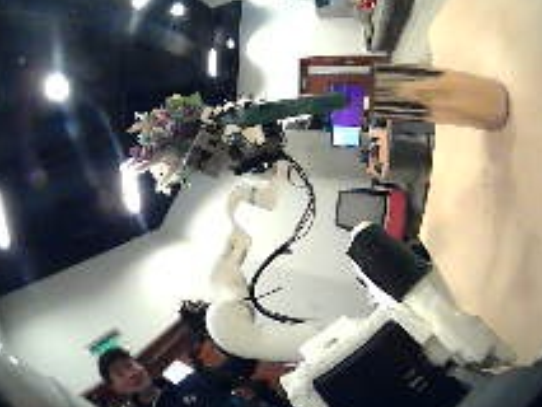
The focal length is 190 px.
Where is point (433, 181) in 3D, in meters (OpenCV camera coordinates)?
(0.548, -0.049, 0.525)

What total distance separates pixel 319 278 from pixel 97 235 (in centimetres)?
295.2

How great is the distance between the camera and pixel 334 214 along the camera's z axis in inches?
92.03

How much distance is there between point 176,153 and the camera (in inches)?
14.75

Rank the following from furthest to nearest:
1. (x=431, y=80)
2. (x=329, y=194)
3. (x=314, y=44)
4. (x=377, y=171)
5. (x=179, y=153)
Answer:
1. (x=314, y=44)
2. (x=329, y=194)
3. (x=377, y=171)
4. (x=179, y=153)
5. (x=431, y=80)

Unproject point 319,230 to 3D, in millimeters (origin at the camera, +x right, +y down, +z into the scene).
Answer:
(571, 327, 2274)

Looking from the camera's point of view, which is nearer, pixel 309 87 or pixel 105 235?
pixel 105 235

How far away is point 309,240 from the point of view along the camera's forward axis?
2232 millimetres

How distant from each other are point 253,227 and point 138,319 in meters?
1.608

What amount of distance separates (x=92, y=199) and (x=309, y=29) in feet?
16.507

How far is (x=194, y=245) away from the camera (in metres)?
2.583

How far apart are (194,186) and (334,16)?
4.507 meters

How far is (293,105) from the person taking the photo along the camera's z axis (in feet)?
1.138

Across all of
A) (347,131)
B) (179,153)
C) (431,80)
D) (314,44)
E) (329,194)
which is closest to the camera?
(431,80)

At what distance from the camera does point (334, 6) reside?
240.0 centimetres

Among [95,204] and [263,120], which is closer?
[263,120]

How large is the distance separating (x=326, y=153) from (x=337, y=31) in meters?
2.815

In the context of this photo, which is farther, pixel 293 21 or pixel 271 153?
pixel 293 21

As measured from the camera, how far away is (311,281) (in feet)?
6.453

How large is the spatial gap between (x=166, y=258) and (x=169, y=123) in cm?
241.7

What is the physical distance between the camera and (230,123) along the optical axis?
1.127ft

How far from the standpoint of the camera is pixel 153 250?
2417 mm

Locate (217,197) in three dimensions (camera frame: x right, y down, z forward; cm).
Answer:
(-84.4, -8.6, 298.9)
